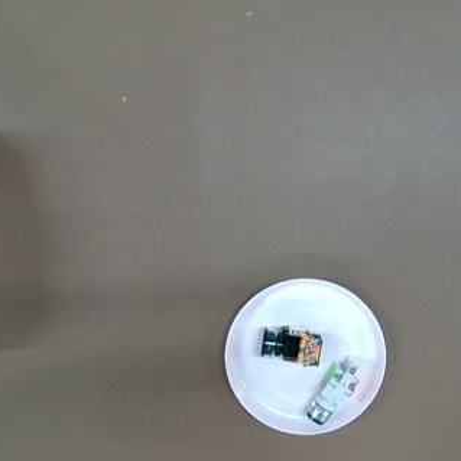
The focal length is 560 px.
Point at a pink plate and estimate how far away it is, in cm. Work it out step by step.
Position in the image: (269, 392)
Opposite edges: (248, 300), (361, 412)
Size in the image = √((361 − 248)² + (412 − 300)²) = 159 px
Physical size ≈ 18.4 cm
Distance from the camera = focal length × physical size ÷ size in the image = 560 × 18.4 ÷ 159 = 64.8 cm
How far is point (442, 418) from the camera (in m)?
0.660
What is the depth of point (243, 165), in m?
0.628
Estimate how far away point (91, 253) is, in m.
0.649
